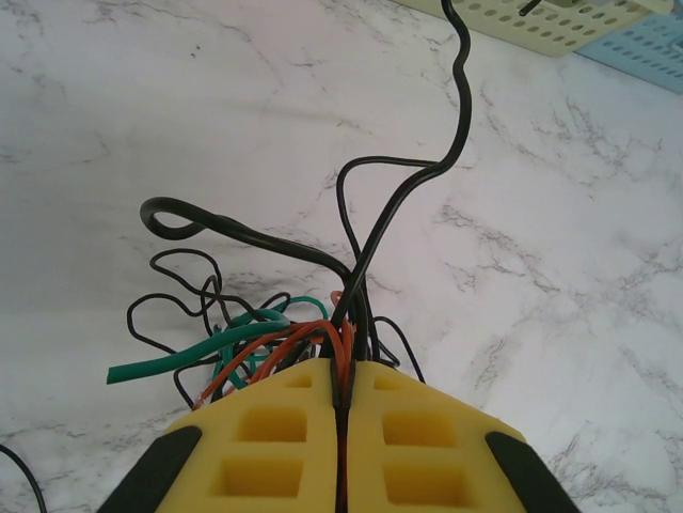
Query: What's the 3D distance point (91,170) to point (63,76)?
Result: 0.045 m
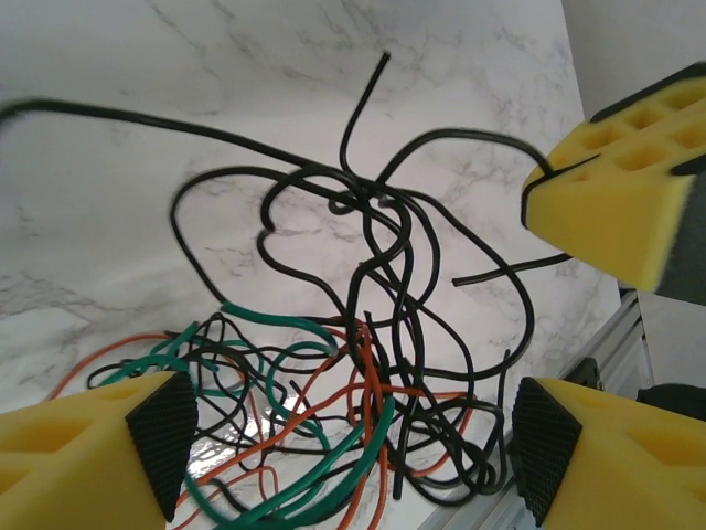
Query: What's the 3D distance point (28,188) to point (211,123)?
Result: 0.089 m
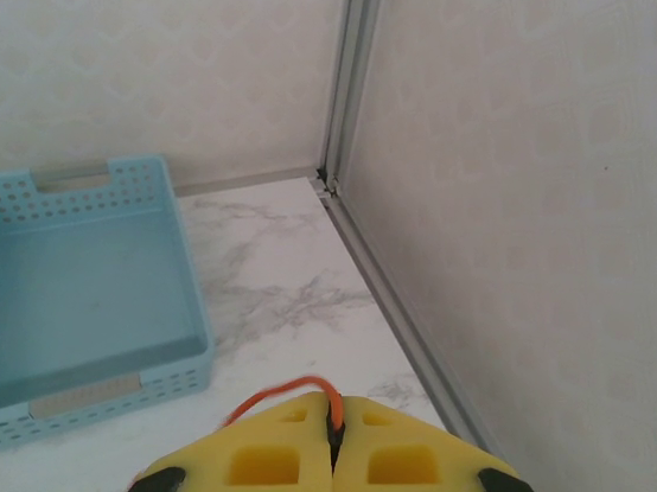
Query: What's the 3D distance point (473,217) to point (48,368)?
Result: 0.449 m
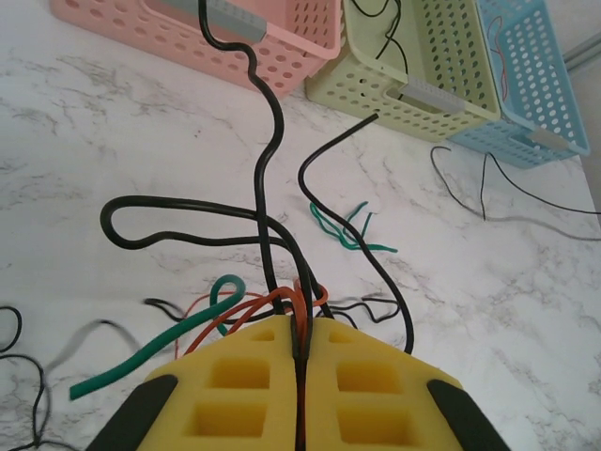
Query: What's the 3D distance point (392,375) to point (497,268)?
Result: 0.453 m
